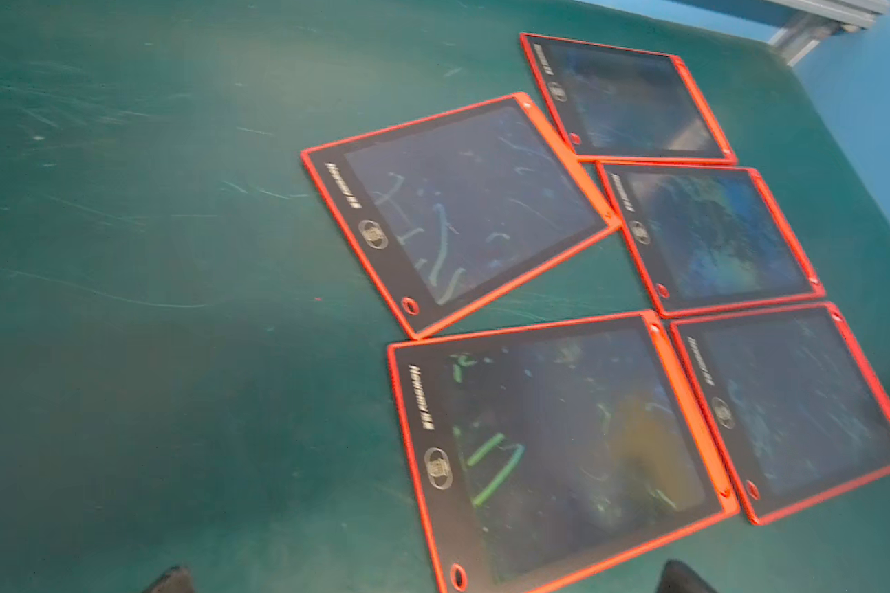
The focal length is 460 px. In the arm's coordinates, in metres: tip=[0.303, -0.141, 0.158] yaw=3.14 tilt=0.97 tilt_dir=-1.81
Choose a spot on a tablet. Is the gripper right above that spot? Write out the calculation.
Tablet: pixel (556, 433)
Spot straight below the gripper: (326, 559)
Error right in the picture ≈ 0.135 m
Error up in the picture ≈ 0.063 m
Picture right, in the arm's axes = (cos(yaw), sin(yaw)) = (cos(3.14), sin(3.14)) = (-1.000, 0.002)
Picture up, in the arm's axes = (-sin(yaw), cos(yaw)) = (-0.002, -1.000)
Move = error right * picture right + error up * picture up = 0.135 * (-1.000, 0.002) + 0.063 * (-0.002, -1.000) = (-0.135, -0.063) m
Target = tip + move = (0.303, -0.141) + (-0.135, -0.063) = (0.168, -0.204) m
Length of the move = sqrt((-0.135)^2 + (-0.063)^2) = 0.149 m
Lined up (within 0.02 m)? 0.149 >= 0.02, so no
